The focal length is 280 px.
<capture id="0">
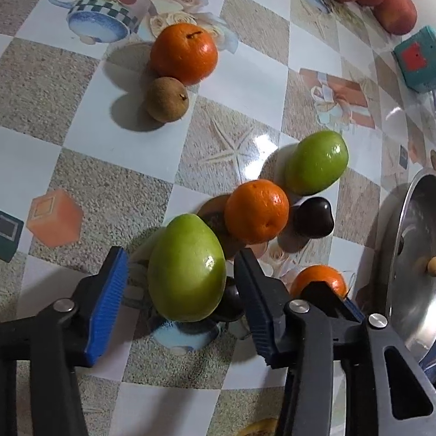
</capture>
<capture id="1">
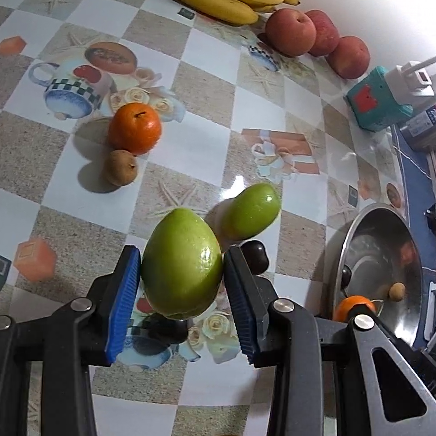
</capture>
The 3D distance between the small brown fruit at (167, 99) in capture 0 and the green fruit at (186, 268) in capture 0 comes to 86 millimetres.
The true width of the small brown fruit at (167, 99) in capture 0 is 25 millimetres.
